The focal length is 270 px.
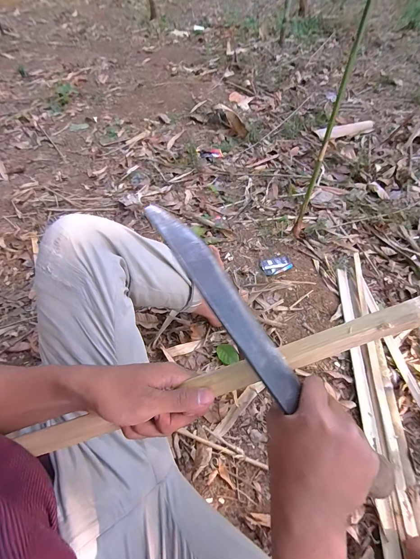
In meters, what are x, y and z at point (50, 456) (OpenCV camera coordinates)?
(-0.191, 0.212, 0.328)

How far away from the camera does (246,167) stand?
48.54 inches

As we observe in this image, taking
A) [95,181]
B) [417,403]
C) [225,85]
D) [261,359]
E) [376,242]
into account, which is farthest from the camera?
[225,85]

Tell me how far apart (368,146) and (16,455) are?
5.570 feet

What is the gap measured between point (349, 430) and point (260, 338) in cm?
9.8

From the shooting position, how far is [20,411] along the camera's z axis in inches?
11.38

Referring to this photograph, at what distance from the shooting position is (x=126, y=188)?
3.574 feet

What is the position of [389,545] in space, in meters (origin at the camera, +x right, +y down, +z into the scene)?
(0.322, 0.478, 0.493)

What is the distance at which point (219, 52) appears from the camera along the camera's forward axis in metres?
2.06

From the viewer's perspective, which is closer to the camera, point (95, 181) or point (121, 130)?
point (95, 181)

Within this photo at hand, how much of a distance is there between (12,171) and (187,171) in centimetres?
72.9

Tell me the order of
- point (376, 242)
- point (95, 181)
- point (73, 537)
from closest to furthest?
point (73, 537) < point (376, 242) < point (95, 181)

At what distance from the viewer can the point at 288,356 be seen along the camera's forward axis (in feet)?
0.86

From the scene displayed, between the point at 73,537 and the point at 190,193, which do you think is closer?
the point at 73,537

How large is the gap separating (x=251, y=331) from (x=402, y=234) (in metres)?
1.05

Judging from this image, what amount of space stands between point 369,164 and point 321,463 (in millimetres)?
1395

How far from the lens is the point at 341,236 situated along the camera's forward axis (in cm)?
97.5

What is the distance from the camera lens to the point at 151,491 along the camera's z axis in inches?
13.94

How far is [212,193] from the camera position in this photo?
3.598 ft

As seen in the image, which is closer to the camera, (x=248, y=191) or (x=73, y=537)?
(x=73, y=537)

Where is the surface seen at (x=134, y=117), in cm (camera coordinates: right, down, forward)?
(-39.7, -85.3, 144.6)

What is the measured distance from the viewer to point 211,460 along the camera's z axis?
1.803ft

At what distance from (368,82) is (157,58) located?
4.914 feet
